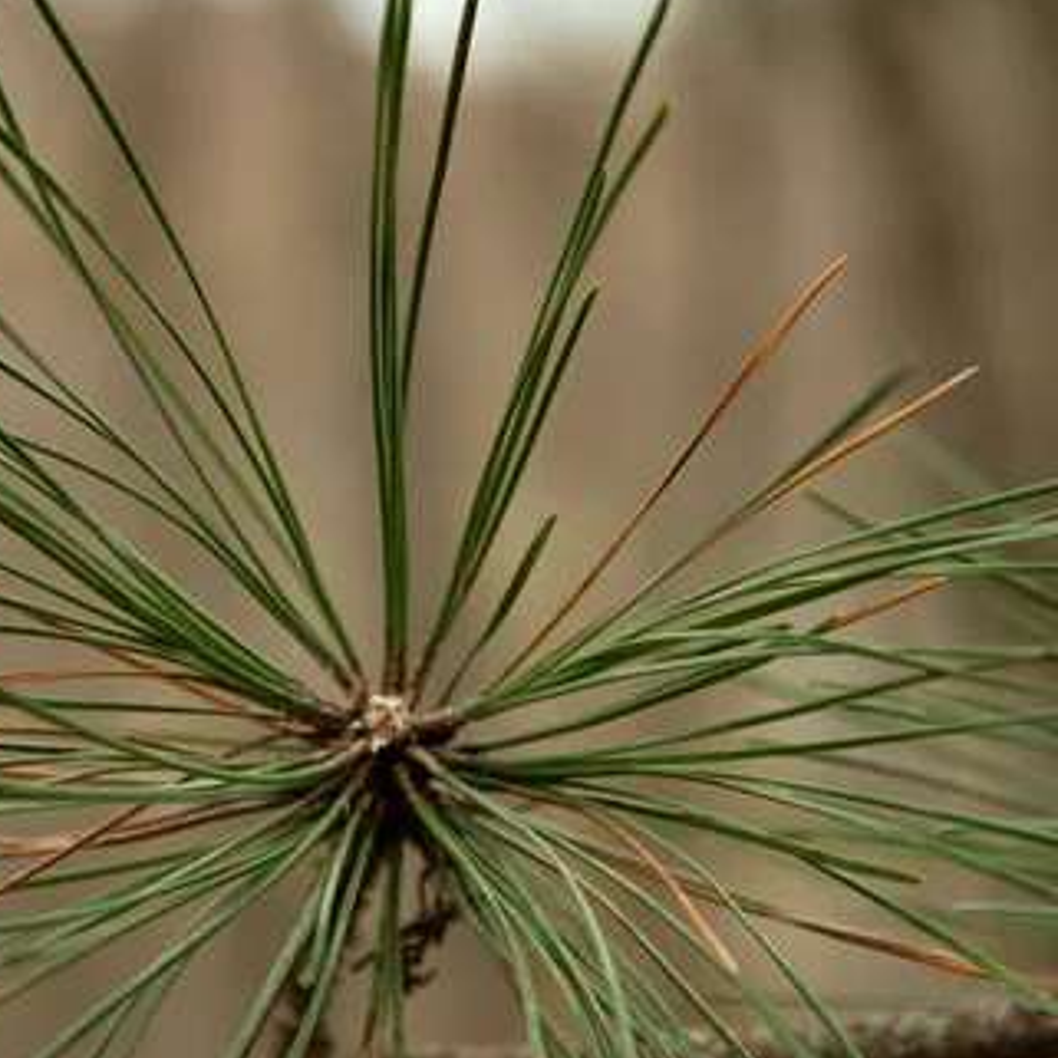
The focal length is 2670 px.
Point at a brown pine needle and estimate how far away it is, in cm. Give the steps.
Position in the image: (832, 927)
Endpoints: (565, 809), (1043, 980)
Apparent size = sqrt((1043 - 565)^2 + (980 - 809)^2) = 508 px
Actual size ≈ 6.2 cm
Depth = focal length * actual size / apparent size = 2670 * 6.2 / 508 = 32.6 cm
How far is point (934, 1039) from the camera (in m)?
0.342
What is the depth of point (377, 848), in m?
0.336
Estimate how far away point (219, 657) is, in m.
0.330
